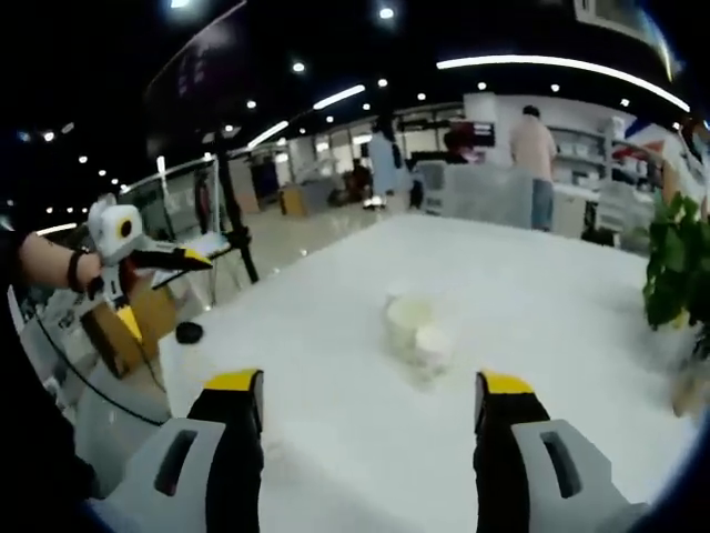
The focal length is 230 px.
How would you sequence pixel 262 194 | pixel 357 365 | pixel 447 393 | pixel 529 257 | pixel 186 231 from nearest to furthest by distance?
pixel 447 393 → pixel 357 365 → pixel 529 257 → pixel 186 231 → pixel 262 194

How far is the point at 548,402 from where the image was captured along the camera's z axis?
8.51 inches

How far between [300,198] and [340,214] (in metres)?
0.931

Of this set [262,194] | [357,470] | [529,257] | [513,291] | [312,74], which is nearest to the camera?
[357,470]

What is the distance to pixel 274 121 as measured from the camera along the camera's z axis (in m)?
4.415

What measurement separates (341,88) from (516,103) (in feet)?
11.452

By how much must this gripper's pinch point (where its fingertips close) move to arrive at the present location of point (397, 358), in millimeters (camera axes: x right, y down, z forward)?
(39, 86, 233)

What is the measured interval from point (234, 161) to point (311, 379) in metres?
5.747

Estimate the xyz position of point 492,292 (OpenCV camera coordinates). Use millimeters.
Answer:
(284, 50, 480)

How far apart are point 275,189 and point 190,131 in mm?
2597

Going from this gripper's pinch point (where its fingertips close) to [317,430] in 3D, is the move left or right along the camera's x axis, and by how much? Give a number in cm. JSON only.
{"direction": "left", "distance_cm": 7.6}

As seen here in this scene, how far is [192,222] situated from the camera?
4.006m

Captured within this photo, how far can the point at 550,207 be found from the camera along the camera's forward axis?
1.658 metres

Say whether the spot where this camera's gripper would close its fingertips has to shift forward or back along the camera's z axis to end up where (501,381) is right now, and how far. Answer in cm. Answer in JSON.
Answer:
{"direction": "back", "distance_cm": 3.4}

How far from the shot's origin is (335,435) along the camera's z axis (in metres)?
0.246

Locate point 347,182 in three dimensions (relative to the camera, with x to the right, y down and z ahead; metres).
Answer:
(-0.423, -1.957, 4.986)

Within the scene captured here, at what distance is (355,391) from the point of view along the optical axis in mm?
311

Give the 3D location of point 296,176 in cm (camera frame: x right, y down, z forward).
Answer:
(-164.5, -222.3, 505.9)

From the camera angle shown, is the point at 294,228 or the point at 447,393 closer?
the point at 447,393

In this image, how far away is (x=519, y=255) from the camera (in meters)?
0.622

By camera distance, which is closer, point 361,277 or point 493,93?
point 361,277

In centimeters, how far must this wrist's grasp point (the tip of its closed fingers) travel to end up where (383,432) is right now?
18.9

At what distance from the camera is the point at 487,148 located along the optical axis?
2.379 metres

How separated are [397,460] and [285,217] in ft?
18.196

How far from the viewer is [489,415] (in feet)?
0.231

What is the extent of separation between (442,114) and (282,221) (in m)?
4.331
